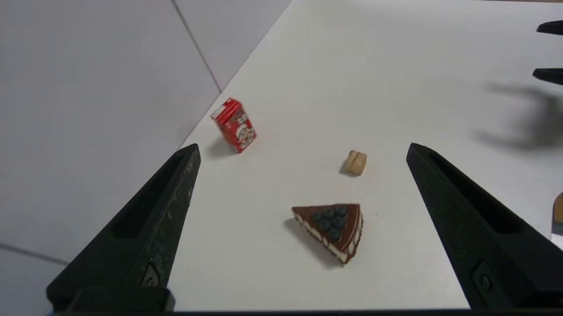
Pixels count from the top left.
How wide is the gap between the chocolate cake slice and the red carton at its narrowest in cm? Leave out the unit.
16.1
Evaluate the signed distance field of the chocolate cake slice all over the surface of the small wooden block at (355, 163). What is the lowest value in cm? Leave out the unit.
6.8
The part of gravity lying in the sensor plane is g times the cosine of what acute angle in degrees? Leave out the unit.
54
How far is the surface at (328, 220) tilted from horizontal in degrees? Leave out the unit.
3
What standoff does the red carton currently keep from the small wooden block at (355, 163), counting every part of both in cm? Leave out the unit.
16.8
